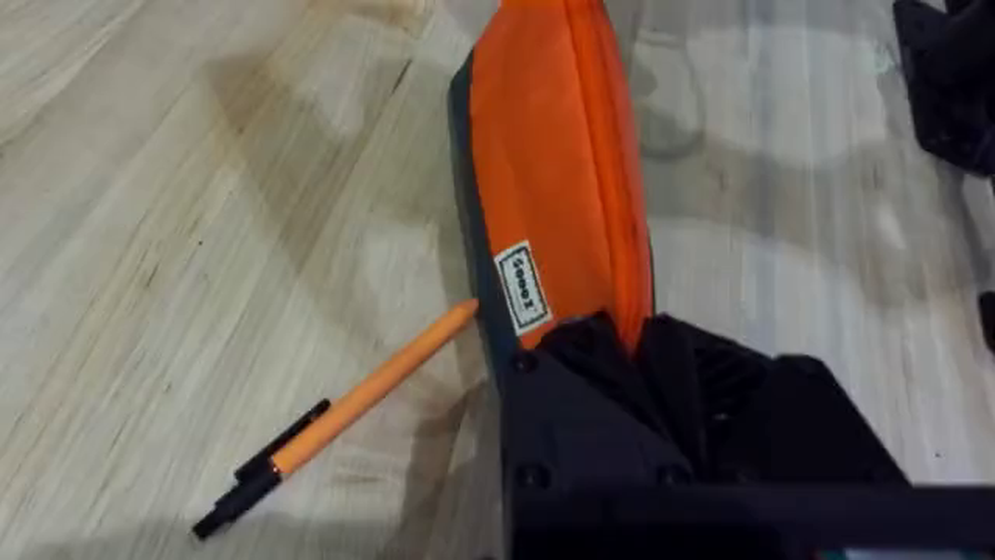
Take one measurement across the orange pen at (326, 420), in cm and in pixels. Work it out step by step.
True span ≈ 14.5 cm
Edges: (193, 530), (476, 299)
Apparent span = sqrt((476 - 193)^2 + (530 - 299)^2) = 365 px
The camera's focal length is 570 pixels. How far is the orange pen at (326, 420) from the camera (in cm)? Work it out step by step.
Distance from the camera = focal length * true span / apparent span = 570 * 14.5 / 365 = 22.6 cm
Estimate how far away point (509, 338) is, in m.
0.245
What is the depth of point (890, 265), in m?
0.375
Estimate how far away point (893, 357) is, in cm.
34.0
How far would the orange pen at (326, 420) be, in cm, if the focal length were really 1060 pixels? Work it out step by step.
Distance from the camera = focal length * true span / apparent span = 1060 * 14.5 / 365 = 42.1 cm
